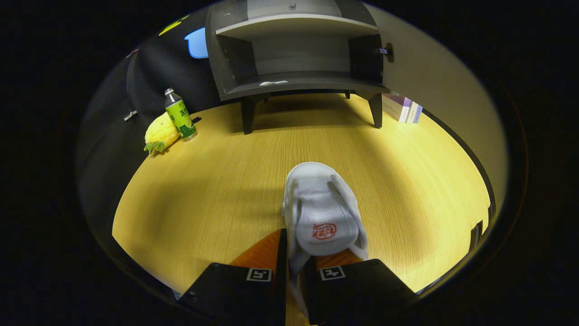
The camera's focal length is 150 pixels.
Operator: Depth to the upright bottle near x=180, y=114, please. Roughly is fine.
Robot: 294 mm
Operator: i need the depth for the dark grey shoe cabinet near x=296, y=59
Roughly is fine.
Robot: 388 mm
Operator: Give me the range from the camera to the table near x=217, y=181. Roughly is fine.
Robot: 234 mm
Operator: Is the spot at x=314, y=251 further back in the scene than the spot at x=355, y=147?
Robot: No
